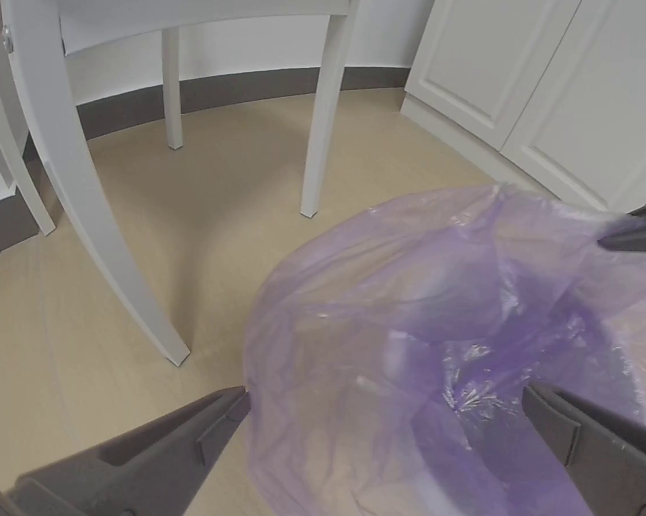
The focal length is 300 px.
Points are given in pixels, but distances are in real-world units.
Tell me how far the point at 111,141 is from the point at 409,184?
2.441 feet

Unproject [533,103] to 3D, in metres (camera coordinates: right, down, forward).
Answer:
(0.527, -0.401, 0.583)

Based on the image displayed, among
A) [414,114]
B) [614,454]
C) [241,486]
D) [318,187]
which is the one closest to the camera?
[614,454]

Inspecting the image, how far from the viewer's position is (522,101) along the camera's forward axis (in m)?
0.60

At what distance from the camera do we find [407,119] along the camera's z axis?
3.091ft

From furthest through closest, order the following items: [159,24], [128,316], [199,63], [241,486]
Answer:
[199,63], [128,316], [241,486], [159,24]

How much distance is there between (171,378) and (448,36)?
102.5 cm

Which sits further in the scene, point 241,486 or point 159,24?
point 241,486

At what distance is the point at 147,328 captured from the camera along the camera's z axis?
285 mm

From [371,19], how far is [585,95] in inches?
28.85

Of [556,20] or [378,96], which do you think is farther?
[378,96]

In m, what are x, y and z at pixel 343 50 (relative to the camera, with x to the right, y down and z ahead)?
(0.018, -0.271, 0.340)

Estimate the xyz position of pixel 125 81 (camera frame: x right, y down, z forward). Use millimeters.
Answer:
(-494, -409, 596)

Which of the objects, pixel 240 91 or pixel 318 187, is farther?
pixel 240 91

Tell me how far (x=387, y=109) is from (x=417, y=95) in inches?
5.55

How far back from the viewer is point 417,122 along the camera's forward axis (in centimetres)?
92.3

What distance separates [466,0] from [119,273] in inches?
38.36

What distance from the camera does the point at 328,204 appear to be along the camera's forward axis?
1.960 ft

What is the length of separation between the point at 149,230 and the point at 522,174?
90.3 centimetres

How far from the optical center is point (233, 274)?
463 millimetres

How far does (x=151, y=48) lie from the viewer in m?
0.58

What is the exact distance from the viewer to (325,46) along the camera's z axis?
0.34 meters

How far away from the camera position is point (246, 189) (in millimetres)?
591
